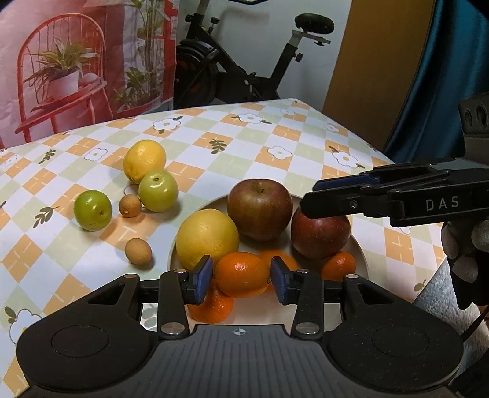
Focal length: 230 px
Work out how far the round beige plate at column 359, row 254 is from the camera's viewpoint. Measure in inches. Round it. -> 8 inches.
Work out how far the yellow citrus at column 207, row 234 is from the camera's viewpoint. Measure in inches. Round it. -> 7 inches.
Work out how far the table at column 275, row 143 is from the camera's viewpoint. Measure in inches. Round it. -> 16 inches.
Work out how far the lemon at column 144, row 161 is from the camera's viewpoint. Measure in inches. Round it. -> 10 inches.
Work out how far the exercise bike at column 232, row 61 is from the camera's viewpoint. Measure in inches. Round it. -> 43 inches.
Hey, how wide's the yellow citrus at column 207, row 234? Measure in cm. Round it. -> 6 centimetres.
